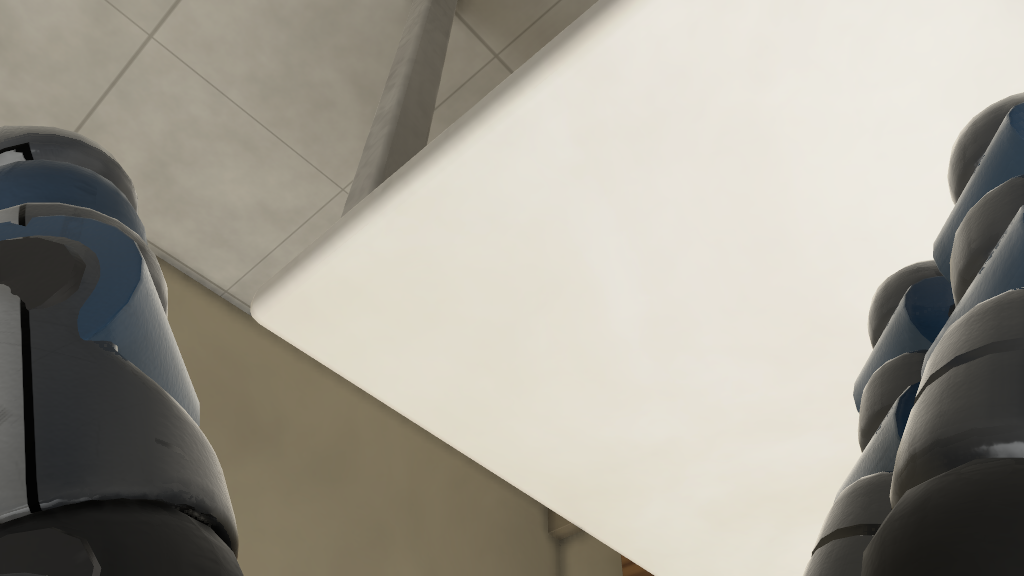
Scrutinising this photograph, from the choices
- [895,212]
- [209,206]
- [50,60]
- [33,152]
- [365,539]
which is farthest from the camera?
[365,539]

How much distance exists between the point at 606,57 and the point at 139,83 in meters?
1.094

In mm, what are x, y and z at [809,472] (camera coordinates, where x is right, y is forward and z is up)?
(281, 675, -174)

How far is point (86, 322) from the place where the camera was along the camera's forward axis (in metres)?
0.072

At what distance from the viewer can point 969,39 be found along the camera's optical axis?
0.395 m

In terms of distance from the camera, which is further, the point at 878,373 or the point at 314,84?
the point at 314,84

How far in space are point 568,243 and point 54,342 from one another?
438mm

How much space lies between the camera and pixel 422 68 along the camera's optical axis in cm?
84.5

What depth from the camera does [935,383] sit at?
6.5 cm

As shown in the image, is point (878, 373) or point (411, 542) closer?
point (878, 373)

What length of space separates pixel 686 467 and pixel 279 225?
1.021 metres

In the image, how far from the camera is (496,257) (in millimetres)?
507

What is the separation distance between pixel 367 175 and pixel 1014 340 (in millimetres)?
645

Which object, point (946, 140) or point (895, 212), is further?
point (895, 212)

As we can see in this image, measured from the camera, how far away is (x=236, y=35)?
1165 millimetres

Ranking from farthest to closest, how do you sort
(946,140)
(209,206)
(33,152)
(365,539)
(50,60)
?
(365,539) → (209,206) → (50,60) → (946,140) → (33,152)

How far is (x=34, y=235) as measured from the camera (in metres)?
0.082

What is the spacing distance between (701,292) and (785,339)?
8.8 cm

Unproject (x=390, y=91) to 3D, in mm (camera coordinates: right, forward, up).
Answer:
(-137, 808, 222)

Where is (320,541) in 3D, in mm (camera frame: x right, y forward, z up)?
(-385, 1437, -510)

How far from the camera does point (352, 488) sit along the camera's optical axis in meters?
1.568

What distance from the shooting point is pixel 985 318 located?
66 mm

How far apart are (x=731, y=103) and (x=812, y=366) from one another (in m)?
0.256
